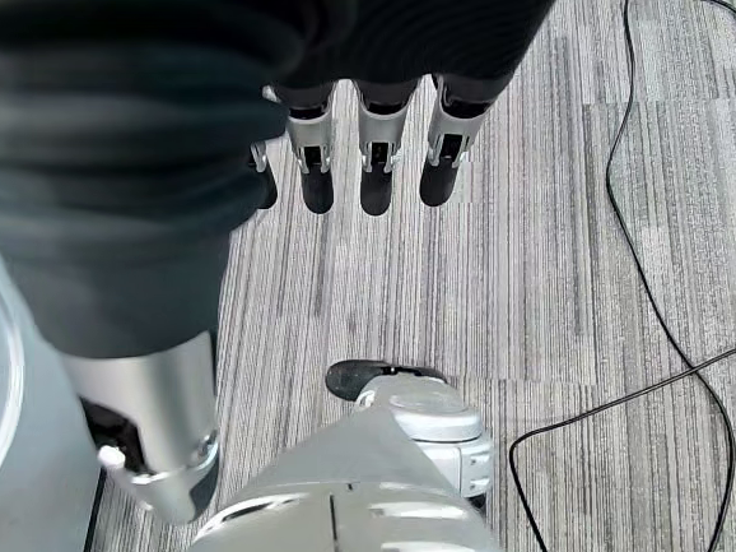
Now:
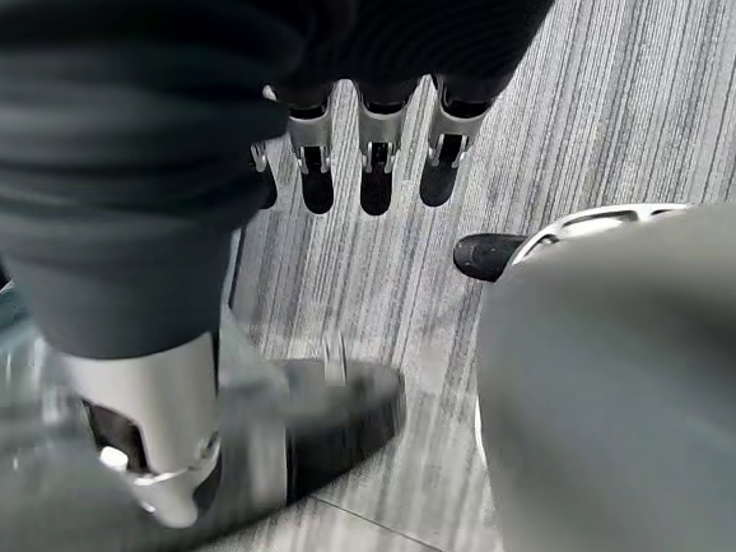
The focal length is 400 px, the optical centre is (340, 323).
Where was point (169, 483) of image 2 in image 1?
on the gripper
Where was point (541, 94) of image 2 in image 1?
[373, 245]
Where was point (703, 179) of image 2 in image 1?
[501, 301]
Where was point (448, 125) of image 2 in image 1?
on the gripper
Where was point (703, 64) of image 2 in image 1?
[485, 217]
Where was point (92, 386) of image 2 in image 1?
on the gripper
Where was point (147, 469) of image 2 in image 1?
on the gripper
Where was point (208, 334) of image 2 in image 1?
on the gripper
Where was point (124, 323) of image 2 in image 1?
on the gripper
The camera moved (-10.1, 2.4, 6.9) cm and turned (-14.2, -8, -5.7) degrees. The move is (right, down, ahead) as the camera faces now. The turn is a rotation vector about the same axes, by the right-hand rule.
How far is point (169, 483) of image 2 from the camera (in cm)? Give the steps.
In image 1: it moves with the camera, so can't triangulate
Depth by eye ≈ 7.8 cm
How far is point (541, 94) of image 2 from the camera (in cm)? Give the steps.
In image 1: (373, 245)
Lens distortion: small
With the camera's turn undone = (373, 245) rotated by (14.2, 8, 5.7) degrees = (450, 138)
Parallax in x = 450 - 541 = -91 px
Pixels from centre = 450 - 340 = 110 px
Depth = (focal length × move right - pixels from centre × move ahead) / parallax = (400 × (-10.1) - 110 × 6.9) / (-91) = (-4040 - 759) / (-91) = -4799 / (-91) = 52.7 cm
